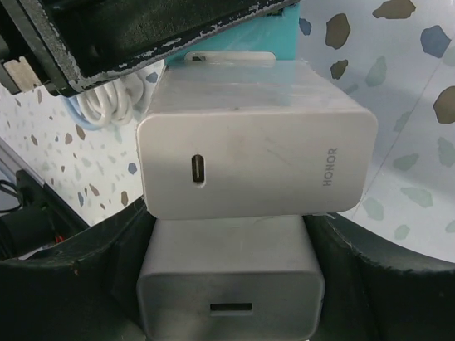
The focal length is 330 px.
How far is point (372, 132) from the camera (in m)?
0.078
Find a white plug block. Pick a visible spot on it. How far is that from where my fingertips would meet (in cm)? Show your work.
Where the fingertips would meet: at (230, 193), depth: about 14.9 cm
White plug block: at (244, 138), depth: about 7.7 cm
Forward = object depth - fingertip depth = 7.7 - 14.9 = -7.2 cm
Right of the fingertips: about 0.4 cm
Down from the fingertips: about -2.2 cm
Straight-line distance = sqrt(forward^2 + right^2 + down^2) = sqrt((-7.2)^2 + 0.4^2 + (-2.2)^2) = 7.5 cm
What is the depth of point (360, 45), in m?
0.180
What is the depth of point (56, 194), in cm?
46.9
